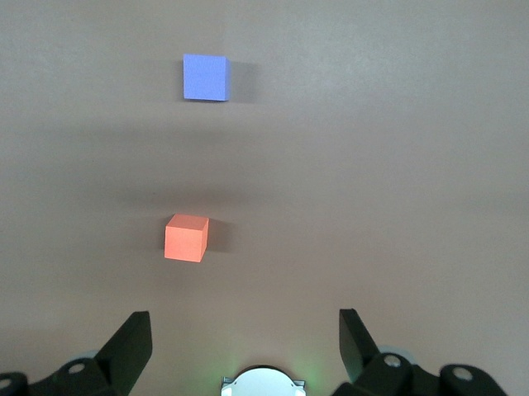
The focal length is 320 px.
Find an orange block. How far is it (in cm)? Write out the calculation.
Pixel: (186, 237)
Endpoints: (183, 260), (188, 215)
Apparent size = sqrt((188 - 183)^2 + (260 - 215)^2) = 45 px
Physical size: about 8.0 cm
Depth = focal length * physical size / apparent size = 320 * 8.0 / 45 = 56.9 cm
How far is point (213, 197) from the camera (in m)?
0.568
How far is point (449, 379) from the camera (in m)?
0.094
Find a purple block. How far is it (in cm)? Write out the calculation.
Pixel: (205, 77)
Endpoints: (183, 77), (230, 77)
Apparent size = 230 - 183 = 47 px
Physical size: about 6.5 cm
Depth = focal length * physical size / apparent size = 320 * 6.5 / 47 = 44.3 cm
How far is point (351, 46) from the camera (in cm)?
48.9
